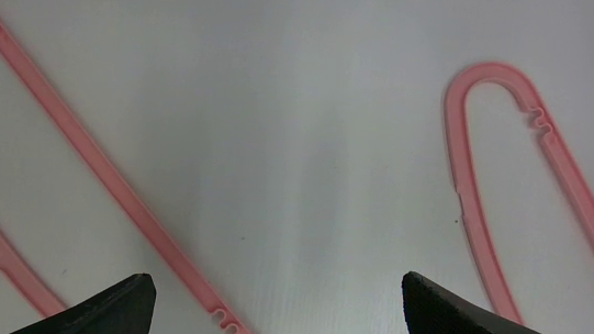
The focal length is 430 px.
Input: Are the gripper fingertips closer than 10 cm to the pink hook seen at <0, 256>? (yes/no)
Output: No.
